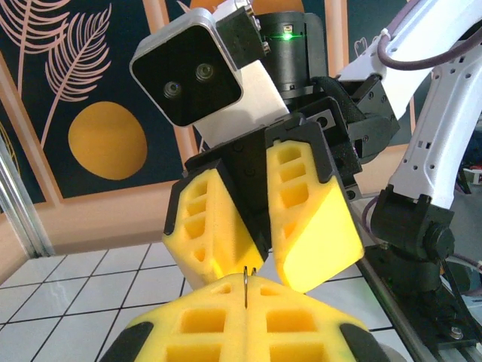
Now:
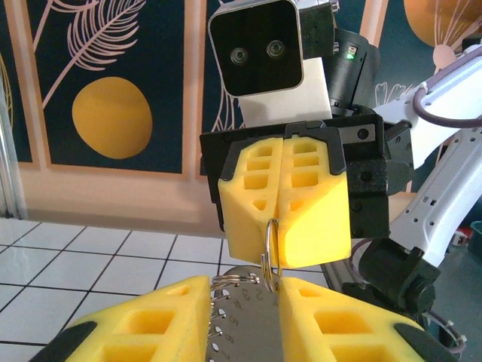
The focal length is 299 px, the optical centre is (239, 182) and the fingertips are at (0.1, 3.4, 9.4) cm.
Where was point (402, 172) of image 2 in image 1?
[383, 128]
